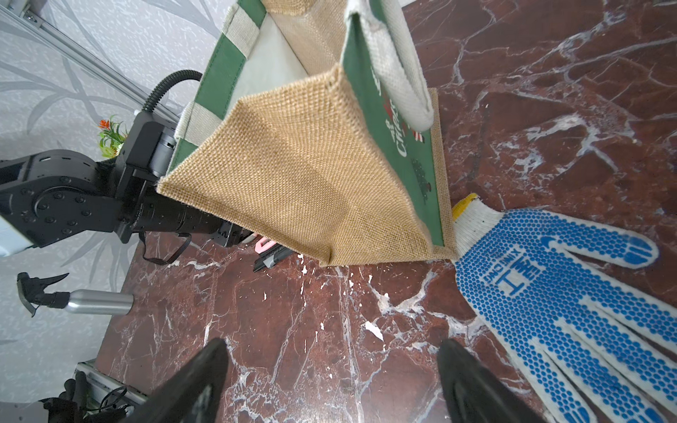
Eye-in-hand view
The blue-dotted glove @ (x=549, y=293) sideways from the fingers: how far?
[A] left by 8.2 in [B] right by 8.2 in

[B] right by 8.2 in

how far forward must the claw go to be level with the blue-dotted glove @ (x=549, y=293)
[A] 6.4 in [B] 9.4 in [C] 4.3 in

[C] 4.3 in

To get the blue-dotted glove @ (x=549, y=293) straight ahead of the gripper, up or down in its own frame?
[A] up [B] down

[B] down

